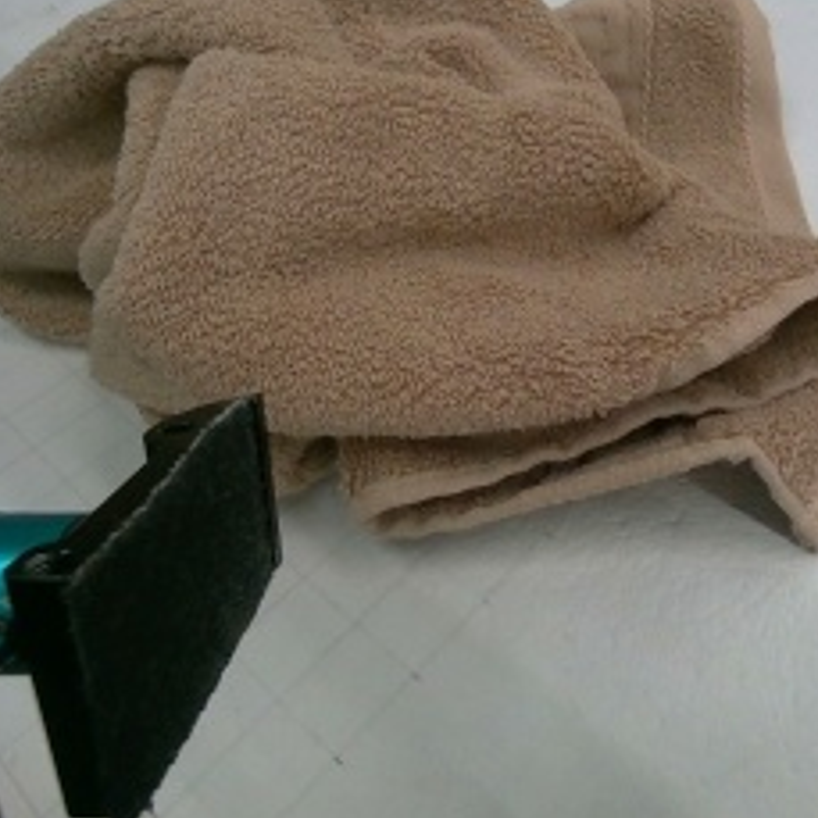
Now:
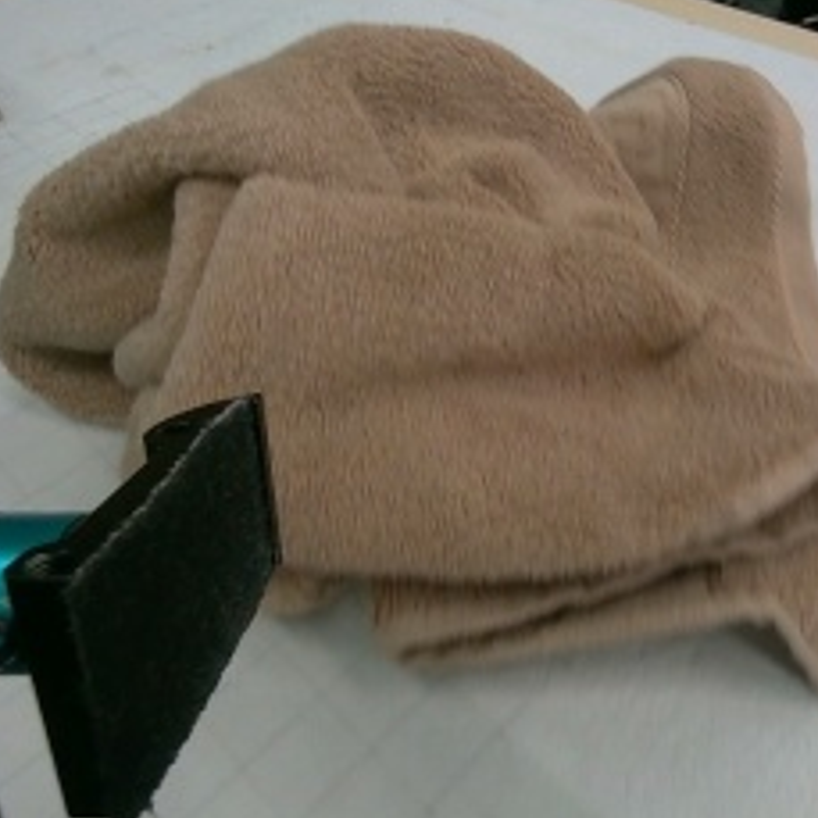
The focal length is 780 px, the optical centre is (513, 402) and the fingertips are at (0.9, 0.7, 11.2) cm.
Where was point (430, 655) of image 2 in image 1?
[409, 522]
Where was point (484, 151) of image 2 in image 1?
[440, 33]
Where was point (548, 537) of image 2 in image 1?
[517, 385]
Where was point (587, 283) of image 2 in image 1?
[548, 146]
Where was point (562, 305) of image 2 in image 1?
[523, 167]
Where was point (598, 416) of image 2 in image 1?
[566, 280]
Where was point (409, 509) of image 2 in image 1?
[376, 364]
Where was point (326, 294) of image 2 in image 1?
[282, 157]
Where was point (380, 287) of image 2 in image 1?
[336, 150]
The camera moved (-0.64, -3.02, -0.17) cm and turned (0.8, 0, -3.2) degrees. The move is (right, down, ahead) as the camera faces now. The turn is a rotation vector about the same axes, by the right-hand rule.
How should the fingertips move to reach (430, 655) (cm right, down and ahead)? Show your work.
Same point in image 1: (409, 522)
Lens distortion: small
Without the rotation = (409, 522) rotated by (-0.8, 0, 3.2) degrees = (402, 527)
Shift in y = 527 - 655 = -128 px
Pixels from centre = 527 - 402 = 125 px
Depth = (focal length * move down - pixels from centre * move ahead) / shift = (780 * (-3.02) - 125 * (-0.17)) / (-128) = (-2355.6 - (-21.25)) / (-128) = -2334.35 / (-128) = 18.2 cm
Right of the camera = (x - centre x) * depth / focal length = (430 - 513) * 18.2 / 780 = -1.9 cm
Down from the camera = (y - centre y) * depth / focal length = (655 - 402) * 18.2 / 780 = 5.9 cm
Offset = (right, down, depth) - fingertips = (-1.9, 5.9, 18.2) - (0.9, 0.7, 11.2) = (-2.8, 5.2, 7.0) cm
Between the fingers? no
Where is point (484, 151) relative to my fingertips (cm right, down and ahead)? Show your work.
Same point in image 1: (440, 33)
Lens distortion: small
Without the rotation = (440, 33) rotated by (-0.8, 0, 3.2) degrees = (461, 43)
Shift in y = 43 - 151 = -108 px
Pixels from centre = 43 - 402 = -359 px
Depth = (focal length * move down - pixels from centre * move ahead) / shift = (780 * (-3.02) - (-359) * (-0.17)) / (-108) = (-2355.6 - 61.03) / (-108) = -2416.63 / (-108) = 22.4 cm
Right of the camera = (x - centre x) * depth / focal length = (484 - 513) * 22.4 / 780 = -0.8 cm
Down from the camera = (y - centre y) * depth / focal length = (151 - 402) * 22.4 / 780 = -7.2 cm
Offset = (right, down, depth) - fingertips = (-0.8, -7.2, 22.4) - (0.9, 0.7, 11.2) = (-1.7, -7.9, 11.2) cm
Between the fingers? no
